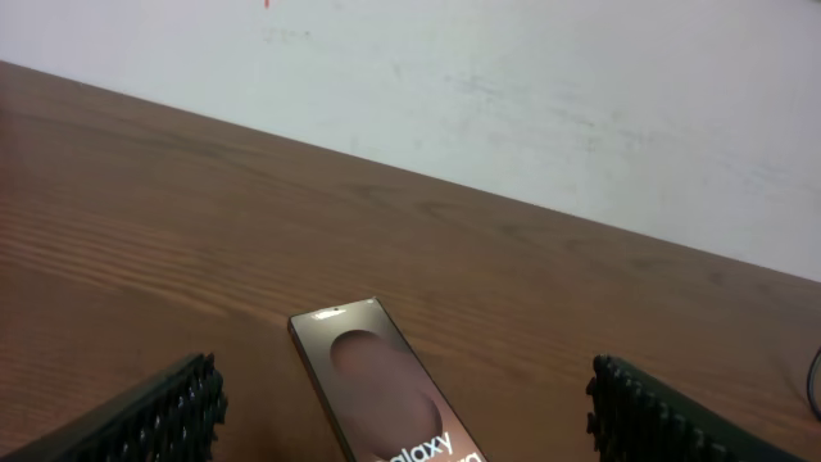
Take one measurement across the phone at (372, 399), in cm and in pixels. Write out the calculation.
Actual span ≈ 7.6 cm
Opposite edges: (332, 427), (423, 366)
Span in pixels = √((423 - 332)² + (427 - 366)²) = 110 px
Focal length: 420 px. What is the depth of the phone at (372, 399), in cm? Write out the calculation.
Depth = focal length · actual span / span in pixels = 420 · 7.6 / 110 = 29.0 cm
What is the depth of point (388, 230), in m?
0.461
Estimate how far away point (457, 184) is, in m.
0.626
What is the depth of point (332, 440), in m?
0.248
